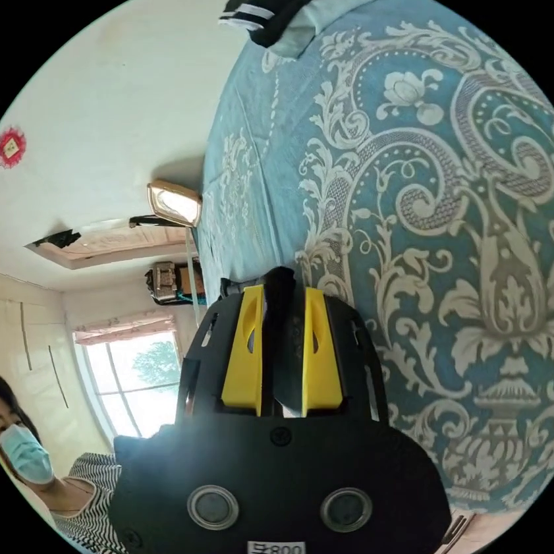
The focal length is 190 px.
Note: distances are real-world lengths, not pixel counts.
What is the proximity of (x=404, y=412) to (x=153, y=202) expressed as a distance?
63.22 inches

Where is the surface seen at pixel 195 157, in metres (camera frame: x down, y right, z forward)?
(-0.711, -0.476, 0.917)

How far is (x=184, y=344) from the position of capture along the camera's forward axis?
134.08 inches

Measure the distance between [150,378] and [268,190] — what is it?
4.530 m

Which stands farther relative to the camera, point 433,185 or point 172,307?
point 172,307

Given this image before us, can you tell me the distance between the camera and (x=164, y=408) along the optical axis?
310.4 centimetres

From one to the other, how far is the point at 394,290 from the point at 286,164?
22.1 centimetres

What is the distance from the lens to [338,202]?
0.168 metres

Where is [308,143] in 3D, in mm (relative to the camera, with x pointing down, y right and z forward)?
(-164, 37, 194)

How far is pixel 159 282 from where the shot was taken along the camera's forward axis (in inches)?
101.87

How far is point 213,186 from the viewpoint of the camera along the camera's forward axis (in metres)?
0.774

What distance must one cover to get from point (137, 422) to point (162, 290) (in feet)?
11.313

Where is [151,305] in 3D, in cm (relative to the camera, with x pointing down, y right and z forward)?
(52.5, -251.9, 319.7)

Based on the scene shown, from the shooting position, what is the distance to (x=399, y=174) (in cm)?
10.8

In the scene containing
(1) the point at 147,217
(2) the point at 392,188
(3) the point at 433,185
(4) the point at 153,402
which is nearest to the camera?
(3) the point at 433,185

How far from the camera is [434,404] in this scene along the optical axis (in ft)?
0.274

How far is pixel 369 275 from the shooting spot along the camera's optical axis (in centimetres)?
14.4

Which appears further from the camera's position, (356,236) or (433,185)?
(356,236)

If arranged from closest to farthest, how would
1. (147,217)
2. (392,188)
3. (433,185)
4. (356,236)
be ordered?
(433,185) < (392,188) < (356,236) < (147,217)

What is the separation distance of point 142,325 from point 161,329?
1.345ft

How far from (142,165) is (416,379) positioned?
1383 millimetres

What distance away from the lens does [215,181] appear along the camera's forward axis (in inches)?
28.53

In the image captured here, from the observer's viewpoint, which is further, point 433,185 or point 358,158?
point 358,158
